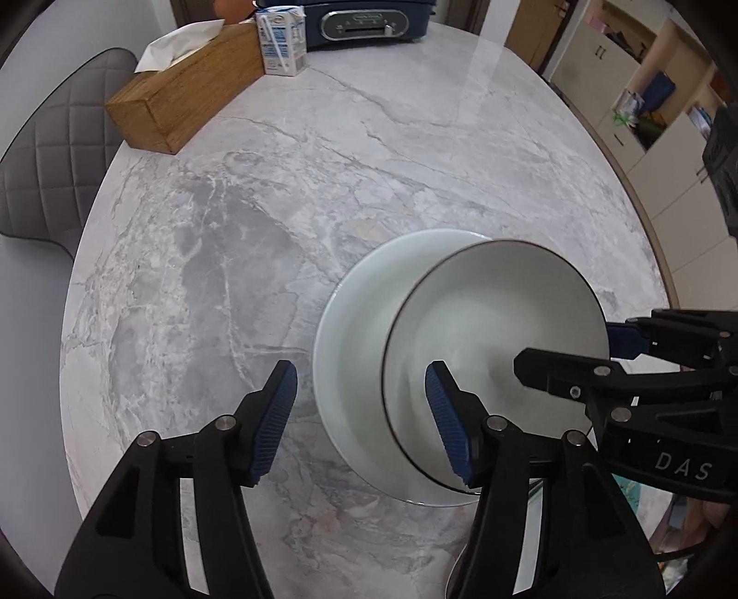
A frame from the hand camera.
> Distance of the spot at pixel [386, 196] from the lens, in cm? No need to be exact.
The spot at pixel [386, 196] sits 24 cm from the camera.
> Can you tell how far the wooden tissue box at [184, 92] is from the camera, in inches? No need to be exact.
The wooden tissue box at [184, 92] sits 8 in from the camera.
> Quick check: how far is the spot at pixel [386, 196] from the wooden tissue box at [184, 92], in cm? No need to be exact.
The actual distance between the spot at pixel [386, 196] and the wooden tissue box at [184, 92] is close to 26 cm.
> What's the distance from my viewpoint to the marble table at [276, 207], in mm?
From the lens, the marble table at [276, 207] is about 229 mm away.
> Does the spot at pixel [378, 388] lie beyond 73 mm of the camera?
yes
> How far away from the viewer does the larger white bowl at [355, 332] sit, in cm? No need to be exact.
The larger white bowl at [355, 332] lies at roughly 14 cm from the camera.
